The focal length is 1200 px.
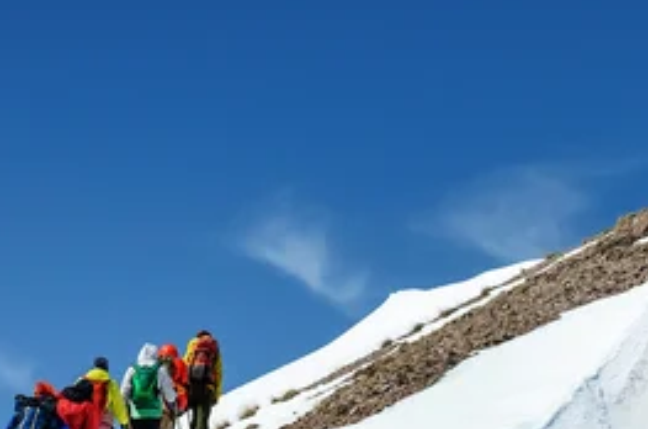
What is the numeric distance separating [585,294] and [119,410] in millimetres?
8828

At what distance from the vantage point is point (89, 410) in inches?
626

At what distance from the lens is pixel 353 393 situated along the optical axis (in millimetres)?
20234

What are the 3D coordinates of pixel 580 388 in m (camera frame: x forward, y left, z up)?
(16.38, -3.55, -2.41)

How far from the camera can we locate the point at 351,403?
769 inches

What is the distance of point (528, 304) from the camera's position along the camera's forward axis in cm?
2271

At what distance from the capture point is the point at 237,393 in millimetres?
32603

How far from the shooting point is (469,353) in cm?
2052

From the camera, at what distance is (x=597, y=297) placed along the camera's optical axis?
21.3 metres

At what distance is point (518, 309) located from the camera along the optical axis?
22.6 metres

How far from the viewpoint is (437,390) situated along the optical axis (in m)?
18.4

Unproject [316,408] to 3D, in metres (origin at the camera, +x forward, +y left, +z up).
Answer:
(20.37, 0.13, -3.28)

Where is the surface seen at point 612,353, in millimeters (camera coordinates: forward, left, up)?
(17635, -4311, -2074)
